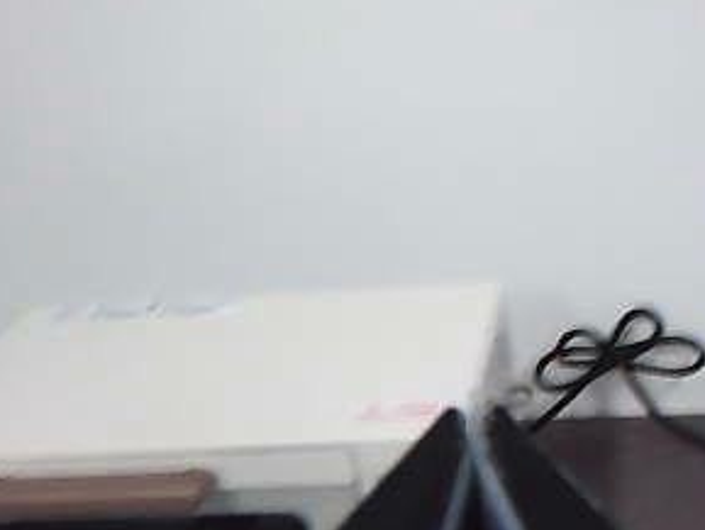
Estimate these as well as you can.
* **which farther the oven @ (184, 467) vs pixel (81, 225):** pixel (81, 225)
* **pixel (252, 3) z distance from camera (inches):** 36.2
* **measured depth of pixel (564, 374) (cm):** 95.1
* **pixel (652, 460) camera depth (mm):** 906
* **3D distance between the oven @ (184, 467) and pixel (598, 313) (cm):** 44.2
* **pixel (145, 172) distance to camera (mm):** 1000
